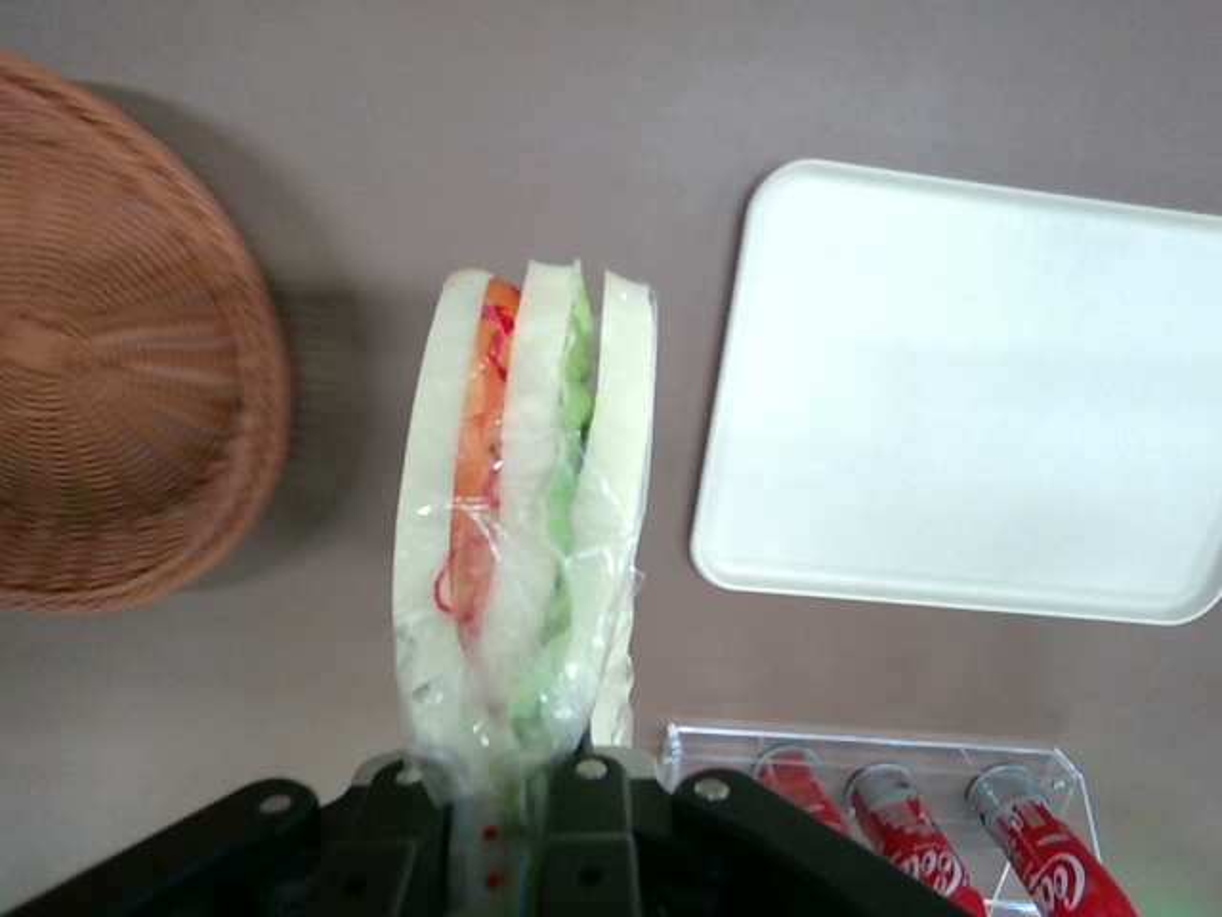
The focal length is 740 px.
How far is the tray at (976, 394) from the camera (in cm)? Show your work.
Real span ≈ 27.4 cm
Edges: (953, 608), (987, 185)
Apparent span = √((987 − 953)² + (608 − 185)²) = 424 px
Distance = focal length × real span / apparent span = 740 × 27.4 / 424 = 47.8 cm
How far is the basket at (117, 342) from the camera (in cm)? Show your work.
Real span ≈ 24.9 cm
Edges: (146, 130), (146, 598)
Apparent span = 598 − 130 = 468 px
Distance = focal length × real span / apparent span = 740 × 24.9 / 468 = 39.4 cm
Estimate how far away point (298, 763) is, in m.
0.537
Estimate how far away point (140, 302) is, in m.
0.406
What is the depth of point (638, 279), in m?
0.430
